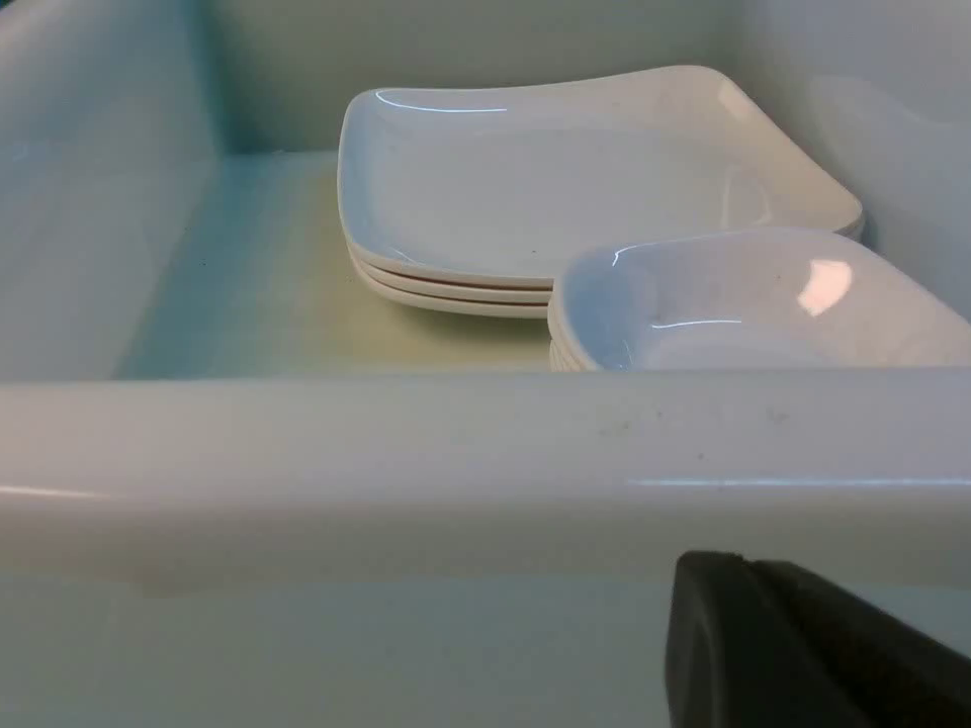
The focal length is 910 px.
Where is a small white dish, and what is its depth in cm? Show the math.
Pixel: (498, 178)
Edge pixels: (339, 198), (812, 161)
Apparent size = sqrt((812 - 339)^2 + (198 - 161)^2) = 474 px
Actual size ≈ 23.5 cm
Depth = focal length * actual size / apparent size = 910 * 23.5 / 474 = 45.1 cm
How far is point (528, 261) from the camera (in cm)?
41.9
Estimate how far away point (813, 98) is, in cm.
47.2
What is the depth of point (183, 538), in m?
0.144
